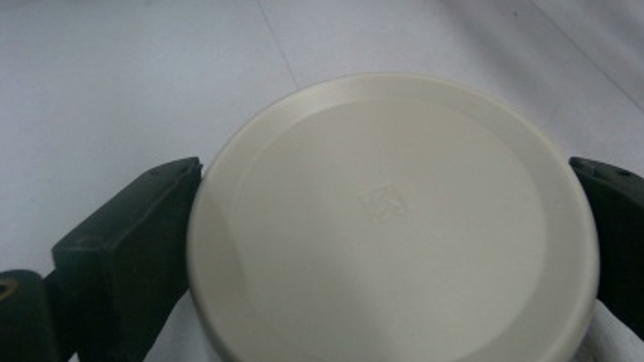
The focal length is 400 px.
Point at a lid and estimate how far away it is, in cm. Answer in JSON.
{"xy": [388, 237], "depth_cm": 7.5}
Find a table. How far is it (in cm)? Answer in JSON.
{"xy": [93, 82], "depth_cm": 13.8}
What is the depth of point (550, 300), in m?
0.067
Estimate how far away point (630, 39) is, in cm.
13.5
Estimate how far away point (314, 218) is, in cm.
7.8
